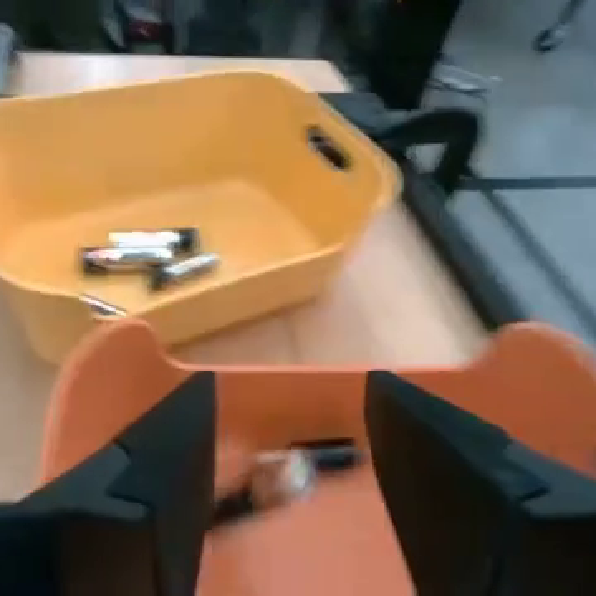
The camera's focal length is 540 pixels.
On the wrist cam picture, the battery located at (288, 469) is away from where the fingers aim, vertically, by 3.5 in down.
Reaching the yellow bin located at (158, 184) means the fingers travel 2.6 in left, 0.1 in up and 10.3 in forward.
In the pointing direction, the distance still to close between the jaws and the battery located at (288, 469) is 3.5 in.
